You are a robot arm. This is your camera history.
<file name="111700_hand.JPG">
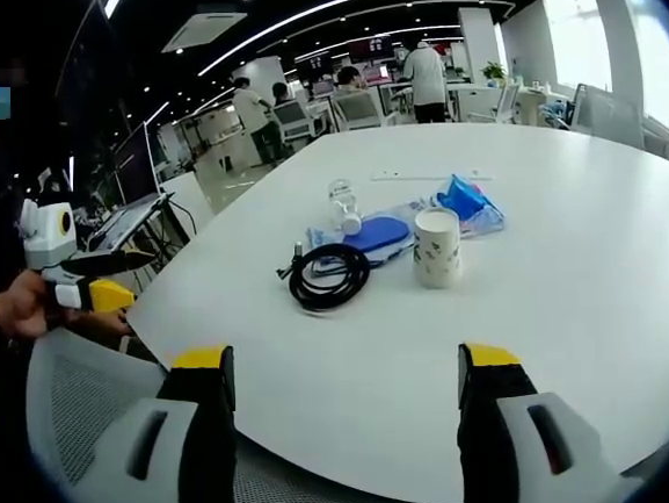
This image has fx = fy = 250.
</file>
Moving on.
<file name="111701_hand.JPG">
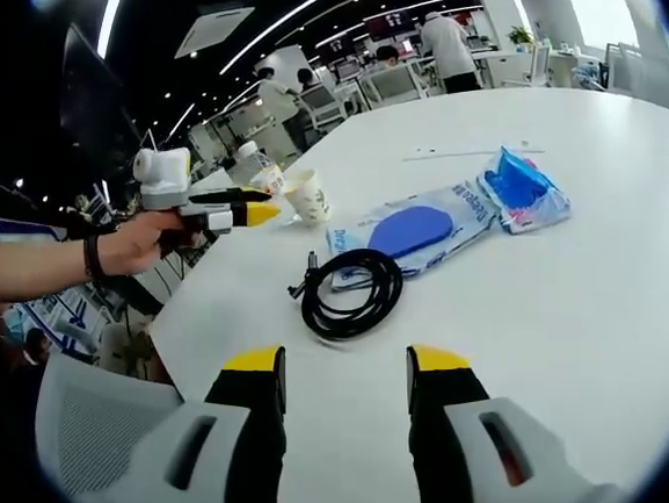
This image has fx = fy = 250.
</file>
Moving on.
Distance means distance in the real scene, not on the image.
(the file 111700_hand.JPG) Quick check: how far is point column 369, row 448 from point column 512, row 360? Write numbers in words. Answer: One hundred fifty-seven millimetres
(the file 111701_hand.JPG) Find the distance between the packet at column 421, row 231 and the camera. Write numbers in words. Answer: Two hundred seventy-nine millimetres
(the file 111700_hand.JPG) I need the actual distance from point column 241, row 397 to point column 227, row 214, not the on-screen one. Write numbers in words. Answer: Five hundred sixty-five millimetres
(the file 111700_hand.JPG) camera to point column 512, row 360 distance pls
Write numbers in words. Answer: Eighty-one millimetres
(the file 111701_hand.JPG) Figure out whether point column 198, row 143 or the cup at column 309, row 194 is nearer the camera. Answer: The cup at column 309, row 194
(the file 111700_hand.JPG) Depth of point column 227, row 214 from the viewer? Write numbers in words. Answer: Six hundred seventy-five millimetres
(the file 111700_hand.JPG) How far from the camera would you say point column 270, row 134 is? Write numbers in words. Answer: Three thousand three hundred five millimetres
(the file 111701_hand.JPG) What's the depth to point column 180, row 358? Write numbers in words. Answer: Three hundred twenty-four millimetres
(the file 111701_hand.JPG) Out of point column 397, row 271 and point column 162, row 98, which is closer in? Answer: Point column 397, row 271
